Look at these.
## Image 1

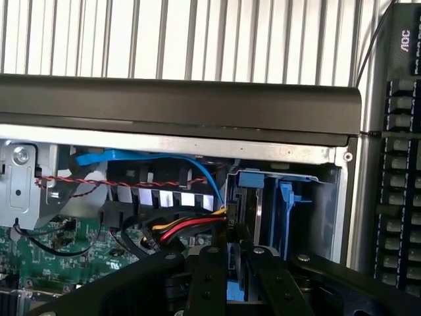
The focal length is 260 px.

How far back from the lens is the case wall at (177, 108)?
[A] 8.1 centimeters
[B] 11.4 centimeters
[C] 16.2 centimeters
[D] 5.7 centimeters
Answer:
C
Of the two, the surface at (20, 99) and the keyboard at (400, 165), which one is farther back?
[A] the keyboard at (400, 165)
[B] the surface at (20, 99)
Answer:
A
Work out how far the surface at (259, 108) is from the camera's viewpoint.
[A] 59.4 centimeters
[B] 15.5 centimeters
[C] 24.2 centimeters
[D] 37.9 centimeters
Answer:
B
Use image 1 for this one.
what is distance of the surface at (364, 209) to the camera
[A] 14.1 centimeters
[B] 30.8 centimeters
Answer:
B
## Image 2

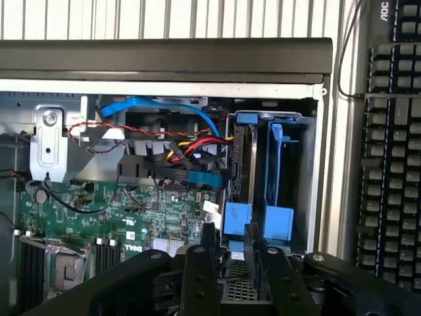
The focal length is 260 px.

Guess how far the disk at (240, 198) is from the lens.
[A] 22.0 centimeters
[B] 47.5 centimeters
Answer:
A
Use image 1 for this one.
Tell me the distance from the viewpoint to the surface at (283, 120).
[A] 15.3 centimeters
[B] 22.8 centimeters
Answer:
A
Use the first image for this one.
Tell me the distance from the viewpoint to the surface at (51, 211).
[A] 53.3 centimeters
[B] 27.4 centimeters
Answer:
B
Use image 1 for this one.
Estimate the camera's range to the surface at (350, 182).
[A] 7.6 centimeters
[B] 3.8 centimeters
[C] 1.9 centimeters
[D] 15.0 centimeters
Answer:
D
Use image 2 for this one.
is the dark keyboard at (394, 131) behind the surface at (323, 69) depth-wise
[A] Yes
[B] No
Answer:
A
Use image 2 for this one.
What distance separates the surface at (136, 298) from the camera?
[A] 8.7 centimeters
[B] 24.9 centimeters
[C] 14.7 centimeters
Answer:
A
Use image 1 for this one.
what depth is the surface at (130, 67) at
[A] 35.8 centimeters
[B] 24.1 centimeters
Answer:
A
